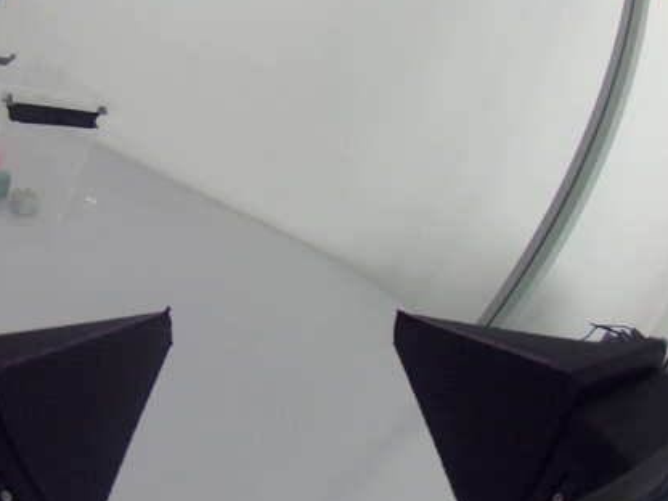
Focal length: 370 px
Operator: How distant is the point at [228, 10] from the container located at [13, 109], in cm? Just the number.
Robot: 57.7
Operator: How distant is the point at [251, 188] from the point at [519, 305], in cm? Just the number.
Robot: 62.3
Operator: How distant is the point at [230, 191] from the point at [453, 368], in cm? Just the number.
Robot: 75.7
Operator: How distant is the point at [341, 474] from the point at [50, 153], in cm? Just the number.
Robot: 41.7
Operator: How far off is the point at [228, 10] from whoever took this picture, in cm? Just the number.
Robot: 61.7
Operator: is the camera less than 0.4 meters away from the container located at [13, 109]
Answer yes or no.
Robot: Yes.
